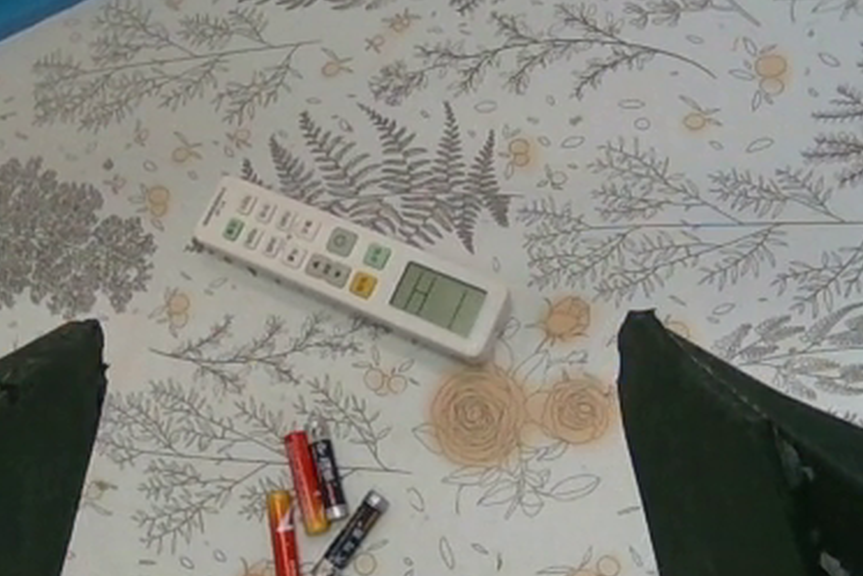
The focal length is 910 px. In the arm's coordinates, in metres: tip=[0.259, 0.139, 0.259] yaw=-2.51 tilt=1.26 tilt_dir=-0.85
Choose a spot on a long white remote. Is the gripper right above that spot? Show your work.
Long white remote: pixel (443, 304)
Spot straight below the gripper: (525, 488)
Gap right in the picture ≈ -0.028 m
Gap up in the picture ≈ 0.075 m
Picture right, in the arm's axes = (cos(yaw), sin(yaw)) = (cos(-2.51), sin(-2.51)) = (-0.807, -0.590)
Picture up, in the arm's axes = (-sin(yaw), cos(yaw)) = (0.590, -0.807)
Move = gap right × picture right + gap up × picture up = -0.028 × (-0.807, -0.590) + 0.075 × (0.590, -0.807) = (0.067, -0.044) m
Goal = tip + move = (0.259, 0.139) + (0.067, -0.044) = (0.326, 0.095) m
Length of the move = √(0.067² + (-0.044)²) = 0.080 m
Lined up (within 0.02 m)? 0.080 ≥ 0.02, so no
